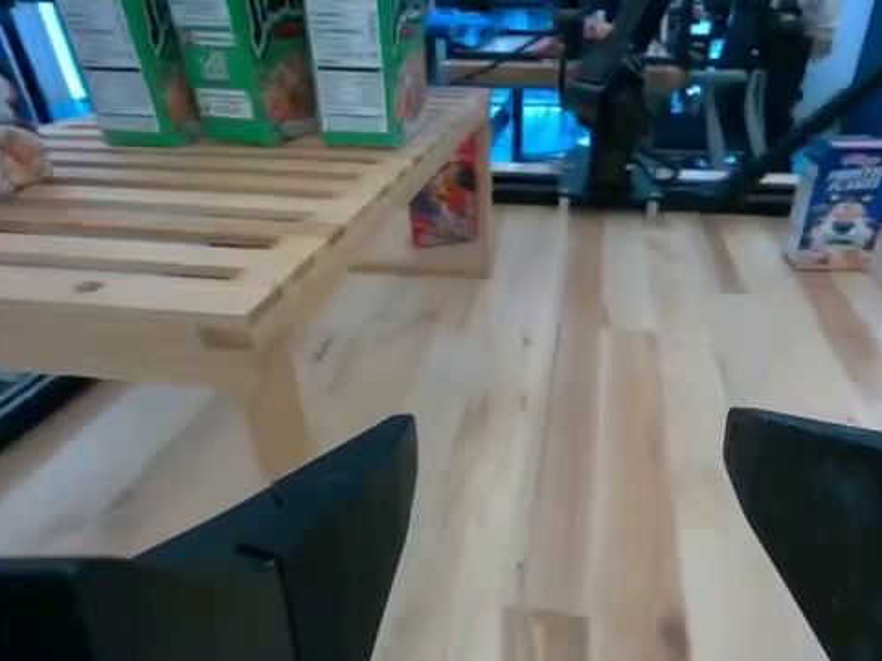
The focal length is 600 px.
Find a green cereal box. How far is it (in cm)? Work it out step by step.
Location: (124, 35)
Opposite edges: (86, 83), (179, 54)
Size in pixels = sqrt((179 - 86)^2 + (83 - 54)^2) = 97 px
Physical size: about 5.3 cm
Distance = focal length * physical size / size in pixels = 600 * 5.3 / 97 = 32.8 cm
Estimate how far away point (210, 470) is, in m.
0.36
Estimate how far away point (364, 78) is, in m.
0.30
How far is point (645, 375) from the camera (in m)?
0.45
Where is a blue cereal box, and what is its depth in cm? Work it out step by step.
Location: (846, 193)
Opposite edges: (830, 269), (857, 138)
Size in pixels = sqrt((857 - 830)^2 + (269 - 138)^2) = 134 px
Physical size: about 12.6 cm
Distance = focal length * physical size / size in pixels = 600 * 12.6 / 134 = 56.4 cm
